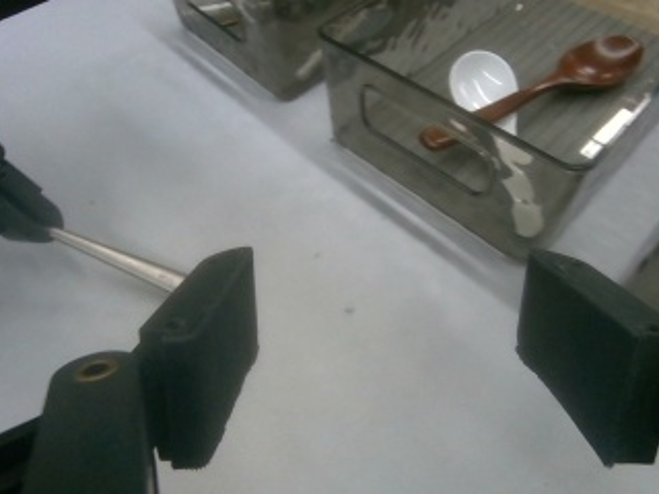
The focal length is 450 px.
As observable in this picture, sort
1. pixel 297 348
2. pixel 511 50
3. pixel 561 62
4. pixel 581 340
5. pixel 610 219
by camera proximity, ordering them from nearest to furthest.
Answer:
pixel 581 340
pixel 297 348
pixel 610 219
pixel 561 62
pixel 511 50

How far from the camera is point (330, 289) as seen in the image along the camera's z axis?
237 millimetres

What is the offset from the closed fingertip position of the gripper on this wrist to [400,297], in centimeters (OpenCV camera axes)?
(2.3, 1.9, 11.8)

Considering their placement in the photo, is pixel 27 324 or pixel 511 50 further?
pixel 511 50

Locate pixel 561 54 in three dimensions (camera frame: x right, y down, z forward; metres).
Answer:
(0.170, -0.141, 0.319)

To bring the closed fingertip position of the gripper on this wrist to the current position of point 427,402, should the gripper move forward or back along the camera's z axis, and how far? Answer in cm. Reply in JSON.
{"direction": "forward", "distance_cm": 8.9}

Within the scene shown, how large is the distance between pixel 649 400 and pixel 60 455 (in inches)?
3.18

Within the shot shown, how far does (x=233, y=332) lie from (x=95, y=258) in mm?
214

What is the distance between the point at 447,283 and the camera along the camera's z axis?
0.232 meters

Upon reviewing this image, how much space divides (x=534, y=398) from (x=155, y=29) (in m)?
0.397

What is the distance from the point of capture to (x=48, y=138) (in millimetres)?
322

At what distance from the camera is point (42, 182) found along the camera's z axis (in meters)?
0.300

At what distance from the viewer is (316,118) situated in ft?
1.015

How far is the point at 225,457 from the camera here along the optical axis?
0.197m

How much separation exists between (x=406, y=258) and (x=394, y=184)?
53mm

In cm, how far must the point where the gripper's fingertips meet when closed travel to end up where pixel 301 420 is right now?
11.8

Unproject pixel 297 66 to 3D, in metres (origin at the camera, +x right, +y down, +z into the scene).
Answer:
(-0.021, -0.123, 0.306)

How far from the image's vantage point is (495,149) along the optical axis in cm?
18.9

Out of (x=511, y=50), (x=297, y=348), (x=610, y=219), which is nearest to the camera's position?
(x=297, y=348)

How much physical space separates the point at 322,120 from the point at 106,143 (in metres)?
0.151

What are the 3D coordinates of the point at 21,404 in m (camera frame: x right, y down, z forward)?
(-0.148, 0.076, 0.220)

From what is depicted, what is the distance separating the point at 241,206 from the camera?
273 millimetres

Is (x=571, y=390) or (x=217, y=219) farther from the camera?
(x=217, y=219)

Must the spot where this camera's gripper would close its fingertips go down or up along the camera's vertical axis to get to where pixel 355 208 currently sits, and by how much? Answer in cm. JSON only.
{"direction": "up", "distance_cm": 2.9}

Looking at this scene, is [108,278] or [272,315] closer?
[272,315]

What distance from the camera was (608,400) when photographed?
70 millimetres

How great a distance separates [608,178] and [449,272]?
11.5 cm
